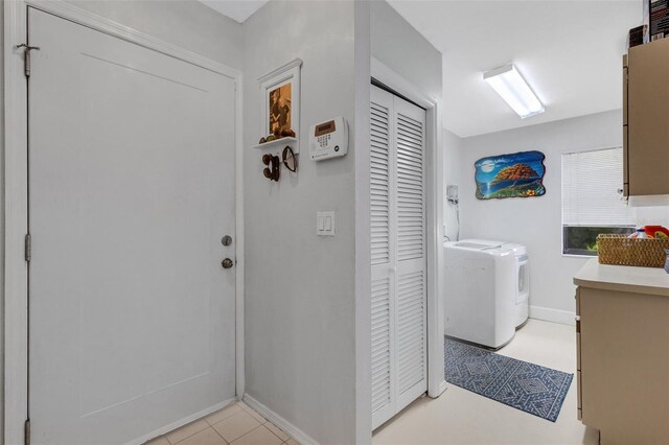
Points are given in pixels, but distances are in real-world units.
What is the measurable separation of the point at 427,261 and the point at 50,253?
6.75 ft

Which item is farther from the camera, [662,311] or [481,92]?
[481,92]

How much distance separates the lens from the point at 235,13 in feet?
6.57

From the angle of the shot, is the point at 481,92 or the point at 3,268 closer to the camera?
the point at 3,268

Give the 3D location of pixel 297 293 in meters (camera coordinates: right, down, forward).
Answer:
(-0.20, 0.37, 1.74)

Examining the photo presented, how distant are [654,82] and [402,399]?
6.94ft

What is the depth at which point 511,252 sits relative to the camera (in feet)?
10.7

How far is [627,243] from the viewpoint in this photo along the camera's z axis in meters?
2.10

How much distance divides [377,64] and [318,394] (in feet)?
5.73

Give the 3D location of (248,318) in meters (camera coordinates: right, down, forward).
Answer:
(-0.54, 0.60, 2.05)

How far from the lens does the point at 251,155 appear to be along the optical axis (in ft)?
6.63

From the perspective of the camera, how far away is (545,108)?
3371 millimetres

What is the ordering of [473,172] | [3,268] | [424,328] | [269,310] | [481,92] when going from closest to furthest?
[3,268] → [269,310] → [424,328] → [481,92] → [473,172]

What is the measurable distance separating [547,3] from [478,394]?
8.00 ft

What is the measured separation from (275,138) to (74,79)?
927mm

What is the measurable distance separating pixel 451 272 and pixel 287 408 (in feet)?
6.88

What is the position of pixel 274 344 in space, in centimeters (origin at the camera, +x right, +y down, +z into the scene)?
(-34, 69, 187)

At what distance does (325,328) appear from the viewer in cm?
159

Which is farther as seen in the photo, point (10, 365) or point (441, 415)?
point (441, 415)

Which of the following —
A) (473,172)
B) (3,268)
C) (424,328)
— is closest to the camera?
(3,268)

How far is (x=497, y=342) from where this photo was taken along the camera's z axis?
2975mm

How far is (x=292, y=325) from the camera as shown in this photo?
1.76m

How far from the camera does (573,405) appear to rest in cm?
210
